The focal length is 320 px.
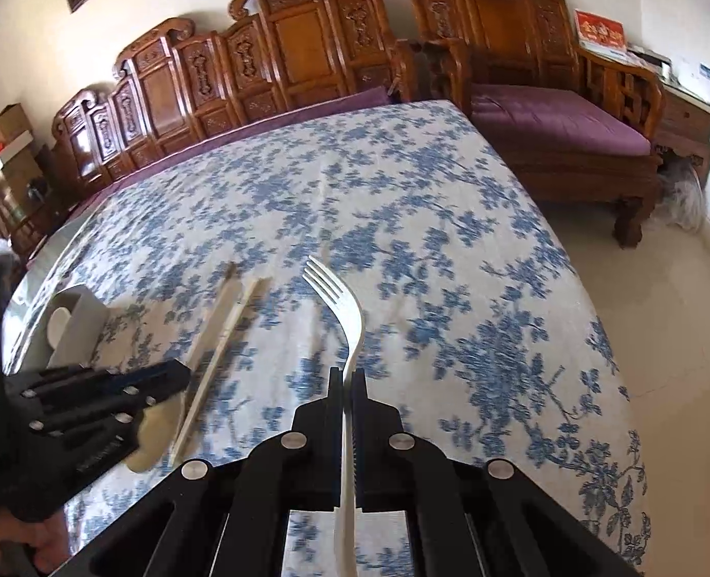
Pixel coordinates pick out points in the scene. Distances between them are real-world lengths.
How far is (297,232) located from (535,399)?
0.920 feet

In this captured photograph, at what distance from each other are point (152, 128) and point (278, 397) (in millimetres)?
1593

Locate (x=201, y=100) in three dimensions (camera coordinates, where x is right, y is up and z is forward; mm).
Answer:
(-670, 844, 1106)

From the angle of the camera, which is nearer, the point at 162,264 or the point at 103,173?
the point at 162,264

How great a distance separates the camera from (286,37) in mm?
949

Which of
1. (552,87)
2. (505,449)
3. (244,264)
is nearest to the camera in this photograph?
(505,449)

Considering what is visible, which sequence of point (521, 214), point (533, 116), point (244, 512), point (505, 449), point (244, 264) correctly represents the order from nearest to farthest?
1. point (244, 512)
2. point (505, 449)
3. point (521, 214)
4. point (244, 264)
5. point (533, 116)

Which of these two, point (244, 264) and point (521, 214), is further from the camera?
point (244, 264)

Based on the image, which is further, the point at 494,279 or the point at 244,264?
the point at 244,264

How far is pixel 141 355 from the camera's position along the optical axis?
26.9cm

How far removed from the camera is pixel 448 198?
1.079 feet

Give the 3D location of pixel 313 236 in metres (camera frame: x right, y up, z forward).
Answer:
(-0.043, 0.055, 0.330)

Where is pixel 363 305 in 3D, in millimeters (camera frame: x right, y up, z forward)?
(7, -14, 256)

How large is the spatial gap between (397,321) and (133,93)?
1.708 metres

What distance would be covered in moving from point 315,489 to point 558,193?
35.22 inches

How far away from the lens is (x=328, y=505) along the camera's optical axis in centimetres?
6.4

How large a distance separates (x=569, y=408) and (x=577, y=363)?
0.116ft

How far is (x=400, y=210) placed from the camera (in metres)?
0.330

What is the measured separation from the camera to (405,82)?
613mm

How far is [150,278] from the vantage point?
0.357 meters

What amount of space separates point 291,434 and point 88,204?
1.927m

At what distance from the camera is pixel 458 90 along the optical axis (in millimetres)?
621

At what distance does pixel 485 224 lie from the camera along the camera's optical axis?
290 millimetres
